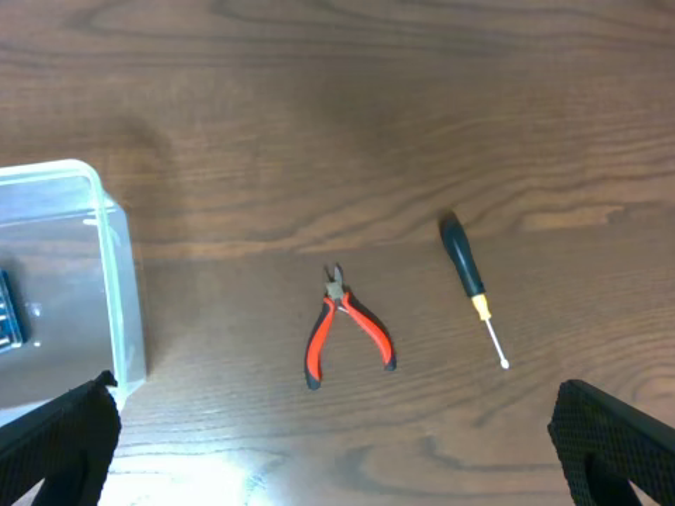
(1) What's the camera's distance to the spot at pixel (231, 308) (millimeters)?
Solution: 416 mm.
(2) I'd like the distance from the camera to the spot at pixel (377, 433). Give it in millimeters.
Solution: 416 mm.
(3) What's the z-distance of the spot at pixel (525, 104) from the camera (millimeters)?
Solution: 484 mm.
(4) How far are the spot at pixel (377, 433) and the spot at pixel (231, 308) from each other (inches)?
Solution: 6.9 in.
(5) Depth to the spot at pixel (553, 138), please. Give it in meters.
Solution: 0.482 m.
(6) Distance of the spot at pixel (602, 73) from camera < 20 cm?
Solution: No.
